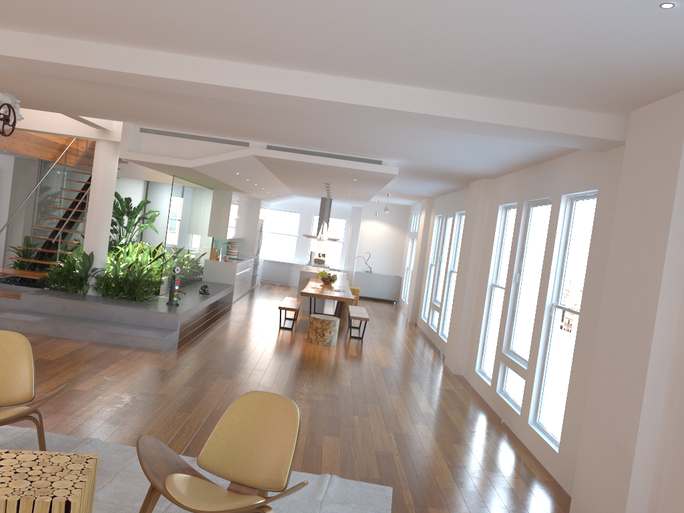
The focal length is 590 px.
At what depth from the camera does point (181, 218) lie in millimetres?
9919

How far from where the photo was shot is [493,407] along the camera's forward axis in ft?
21.5

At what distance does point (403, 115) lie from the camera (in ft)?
14.1

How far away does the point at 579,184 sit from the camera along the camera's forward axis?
16.5ft

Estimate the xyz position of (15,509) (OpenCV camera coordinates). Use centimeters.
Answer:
(-128, 99, 232)

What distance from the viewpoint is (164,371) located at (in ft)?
20.9

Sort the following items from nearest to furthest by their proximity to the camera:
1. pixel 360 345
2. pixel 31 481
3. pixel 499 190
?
1. pixel 31 481
2. pixel 499 190
3. pixel 360 345

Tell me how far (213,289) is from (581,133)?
803 centimetres

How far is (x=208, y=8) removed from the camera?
3114 mm

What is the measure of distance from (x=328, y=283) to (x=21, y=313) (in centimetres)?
538

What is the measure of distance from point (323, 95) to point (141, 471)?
2.80 m

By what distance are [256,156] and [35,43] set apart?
349 cm

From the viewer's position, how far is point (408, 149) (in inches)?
252

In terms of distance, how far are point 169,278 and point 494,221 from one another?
528 centimetres

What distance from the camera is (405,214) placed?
16.7 meters

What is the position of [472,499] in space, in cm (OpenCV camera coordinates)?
(91, 170, 413)

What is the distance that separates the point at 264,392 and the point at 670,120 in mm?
2889

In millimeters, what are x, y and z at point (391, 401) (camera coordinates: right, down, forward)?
(526, 1557, 6350)

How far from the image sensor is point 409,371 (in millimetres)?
7942

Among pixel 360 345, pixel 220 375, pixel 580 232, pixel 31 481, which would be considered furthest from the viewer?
pixel 360 345

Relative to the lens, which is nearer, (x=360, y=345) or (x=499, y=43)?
(x=499, y=43)

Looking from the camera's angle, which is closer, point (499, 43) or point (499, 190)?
point (499, 43)

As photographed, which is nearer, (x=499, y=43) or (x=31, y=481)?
(x=31, y=481)
